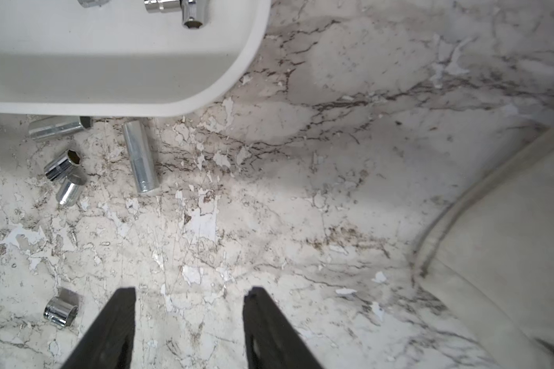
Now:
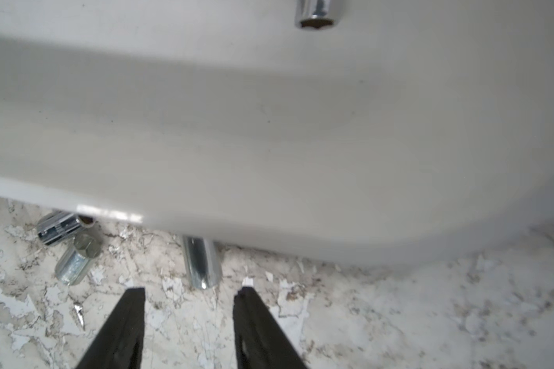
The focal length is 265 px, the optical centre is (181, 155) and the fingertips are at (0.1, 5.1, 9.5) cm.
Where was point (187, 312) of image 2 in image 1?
[142, 221]
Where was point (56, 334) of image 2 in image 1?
[58, 253]
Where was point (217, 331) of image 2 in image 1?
[162, 232]
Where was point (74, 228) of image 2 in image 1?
[68, 166]
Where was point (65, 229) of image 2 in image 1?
[62, 168]
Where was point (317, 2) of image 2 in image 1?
[189, 12]
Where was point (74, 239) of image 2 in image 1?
[67, 175]
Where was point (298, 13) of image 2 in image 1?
[183, 20]
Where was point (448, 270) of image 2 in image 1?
[298, 166]
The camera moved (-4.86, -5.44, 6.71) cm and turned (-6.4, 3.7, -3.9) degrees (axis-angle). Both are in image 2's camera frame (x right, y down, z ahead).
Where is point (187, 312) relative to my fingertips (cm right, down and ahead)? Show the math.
In image 1: (142, 221)
Lens distortion: small
With the camera's turn undone = (142, 221) rotated by (6.4, -3.7, 3.9) degrees = (122, 188)
Parallax in y = 188 - 312 = -124 px
Pixels from centre = 188 - 155 = 33 px
Depth = (focal length · move down - pixels from centre · move ahead) / parallax = (265 · (-5.44) - 33 · 6.71) / (-124) = (-1441.6 - 221.43) / (-124) = -1663.03 / (-124) = 13.4 cm
Right of the camera ≈ 0.3 cm
Down from the camera ≈ 7.4 cm
Offset = (right, down, depth) - fingertips = (0.3, 7.4, 13.4) - (0.1, 5.1, 9.5) = (0.2, 2.3, 3.9) cm
Would closing now pinch that exact spot? no
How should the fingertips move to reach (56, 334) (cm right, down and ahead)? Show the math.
In image 1: (58, 253)
Lens distortion: small
With the camera's turn undone = (58, 253) rotated by (6.4, -3.7, 3.9) degrees = (36, 214)
Parallax in y = 214 - 334 = -120 px
Pixels from centre = 214 - 155 = 59 px
Depth = (focal length · move down - pixels from centre · move ahead) / parallax = (265 · (-5.44) - 59 · 6.71) / (-120) = (-1441.6 - 395.89) / (-120) = -1837.49 / (-120) = 15.3 cm
Right of the camera ≈ -7.3 cm
Down from the camera ≈ 9.7 cm
Offset = (right, down, depth) - fingertips = (-7.3, 9.7, 15.3) - (0.1, 5.1, 9.5) = (-7.4, 4.6, 5.8) cm
Would closing now pinch that exact spot? no
